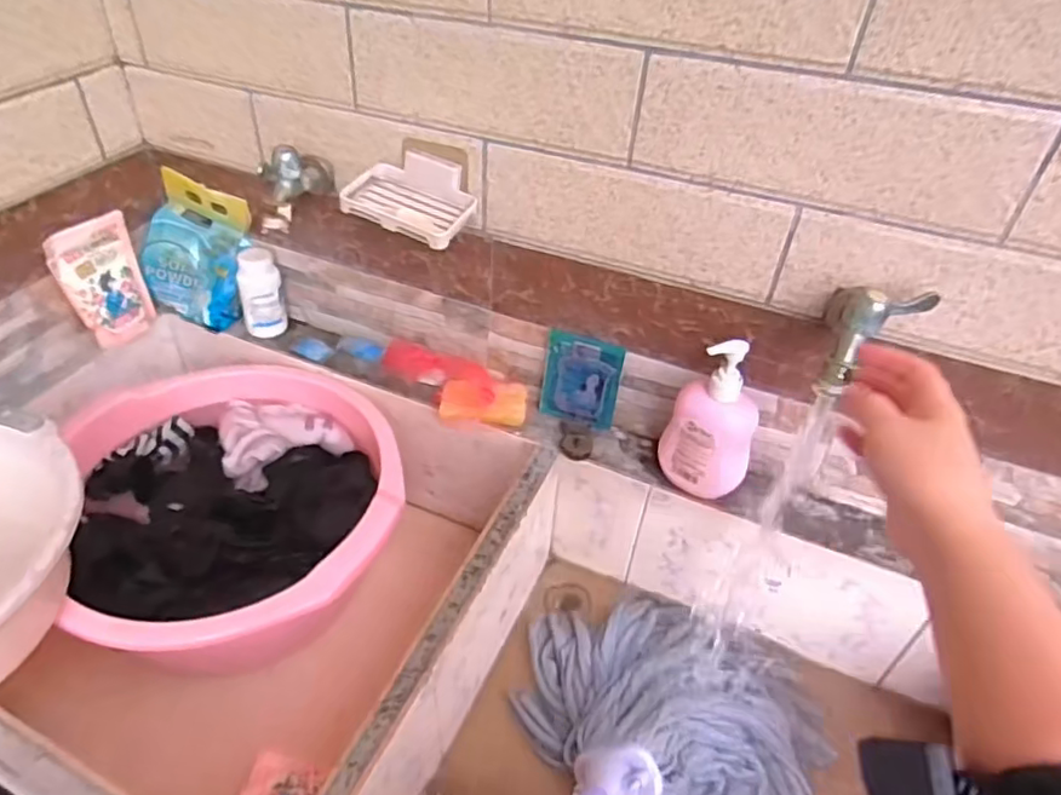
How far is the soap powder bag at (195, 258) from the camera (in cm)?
96.0
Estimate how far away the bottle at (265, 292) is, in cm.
94.2
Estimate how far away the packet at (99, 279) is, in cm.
92.2
